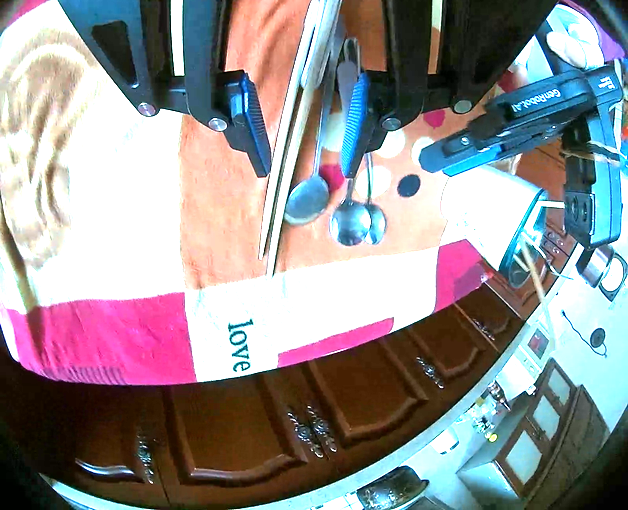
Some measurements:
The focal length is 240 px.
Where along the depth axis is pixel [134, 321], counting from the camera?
16.1 cm.

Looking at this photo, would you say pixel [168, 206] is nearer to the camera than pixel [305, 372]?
Yes.

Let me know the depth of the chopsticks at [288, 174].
17.1 cm.

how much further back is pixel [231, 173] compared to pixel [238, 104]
8.8 cm.

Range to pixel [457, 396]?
53.0 cm.

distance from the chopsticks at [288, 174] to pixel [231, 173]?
4.1 cm.

